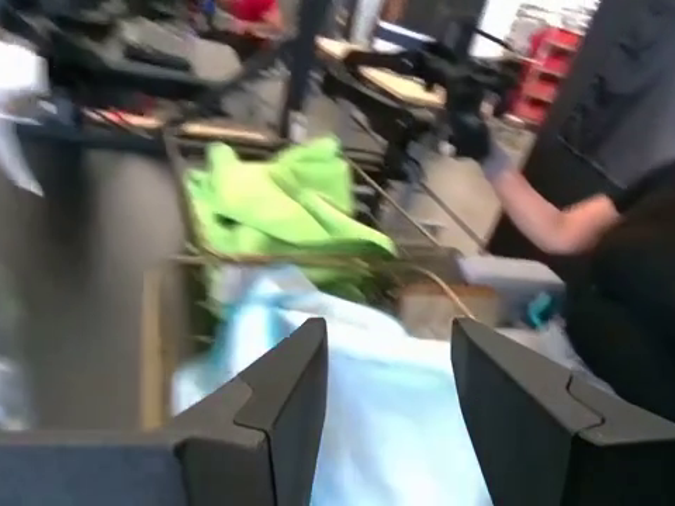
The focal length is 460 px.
The person @ <657, 281> has a depth from the camera of 68.4 cm.
The direct distance between the green towels @ <276, 190> and the person @ <657, 281> works out to 61.0 cm.
Given the blue towels @ <360, 408> and the green towels @ <276, 190>, the farther one from the lens is the green towels.
The distance between the lens and the spot at pixel <401, 145> is 93.9 cm.
Measured from the camera, the spot at pixel <61, 191> is 59.9 cm away.
